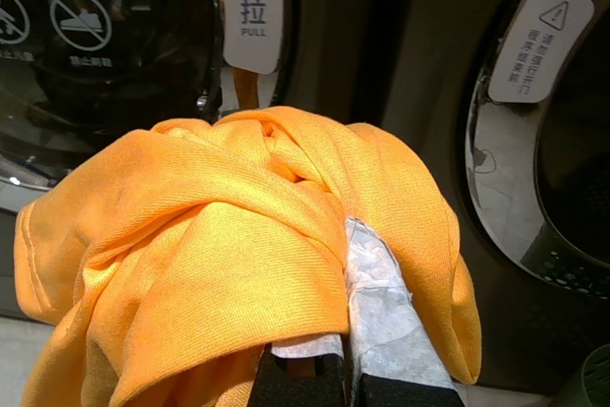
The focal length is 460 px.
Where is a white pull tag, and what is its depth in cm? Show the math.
Location: (260, 32)
Edges: (224, 36), (282, 36)
Span in the image = 282 − 224 = 58 px
Actual span ≈ 5.1 cm
Depth = focal length × actual span / span in the image = 460 × 5.1 / 58 = 40.4 cm
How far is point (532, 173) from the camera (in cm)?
45.6
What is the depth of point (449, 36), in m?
0.39
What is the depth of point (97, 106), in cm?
48.0
